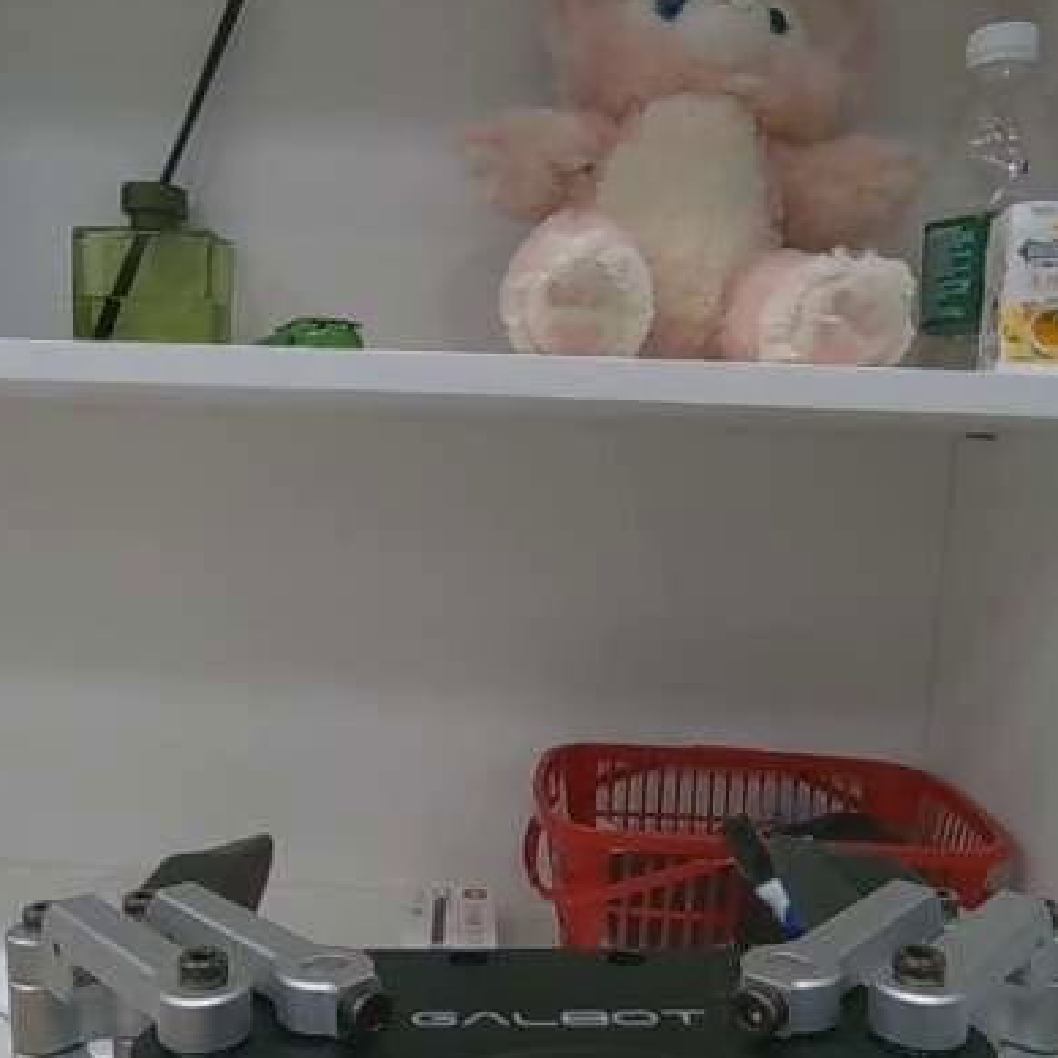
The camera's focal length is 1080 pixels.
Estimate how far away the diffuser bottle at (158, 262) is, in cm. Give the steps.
Real span ≈ 9.7 cm
Edges: (74, 262), (232, 262)
Span in pixels = 232 - 74 = 158 px
Depth = focal length * real span / span in pixels = 1080 * 9.7 / 158 = 66.3 cm
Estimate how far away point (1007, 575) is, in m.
0.600
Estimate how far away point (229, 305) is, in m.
0.696
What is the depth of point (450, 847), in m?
0.743
